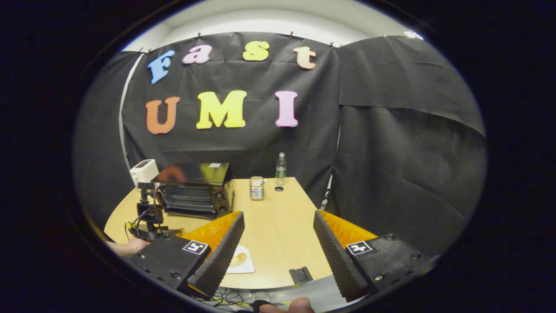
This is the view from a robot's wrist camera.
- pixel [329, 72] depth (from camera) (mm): 930
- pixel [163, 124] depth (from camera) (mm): 703
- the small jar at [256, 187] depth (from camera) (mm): 709
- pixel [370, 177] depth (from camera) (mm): 777
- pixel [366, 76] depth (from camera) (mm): 689
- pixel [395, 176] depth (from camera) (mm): 594
